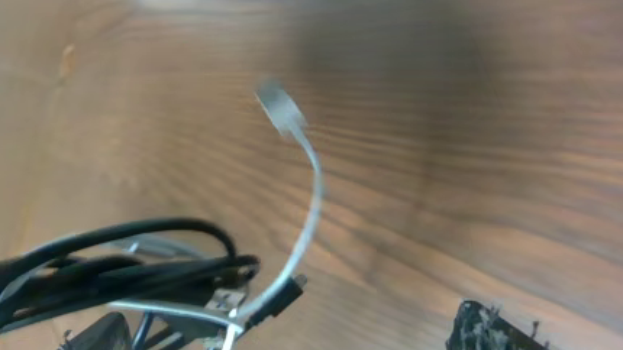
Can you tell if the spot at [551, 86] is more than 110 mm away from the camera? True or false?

true

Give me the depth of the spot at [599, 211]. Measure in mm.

198 mm

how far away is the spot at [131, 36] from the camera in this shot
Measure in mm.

659 mm

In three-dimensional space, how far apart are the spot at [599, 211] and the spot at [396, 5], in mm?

174 mm

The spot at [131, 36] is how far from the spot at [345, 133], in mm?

478 mm

